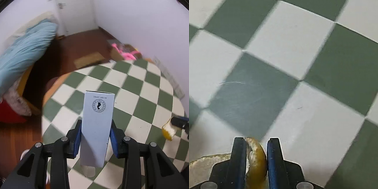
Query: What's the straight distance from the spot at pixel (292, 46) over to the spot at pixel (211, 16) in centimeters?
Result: 12.1 cm.
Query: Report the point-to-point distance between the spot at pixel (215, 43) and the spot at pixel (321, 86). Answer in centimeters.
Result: 13.8 cm.
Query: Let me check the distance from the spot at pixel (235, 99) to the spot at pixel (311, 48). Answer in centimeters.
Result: 9.8 cm.
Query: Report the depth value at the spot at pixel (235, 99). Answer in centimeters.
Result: 23.2 cm.
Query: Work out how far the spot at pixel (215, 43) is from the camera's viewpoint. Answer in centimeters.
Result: 25.6 cm.
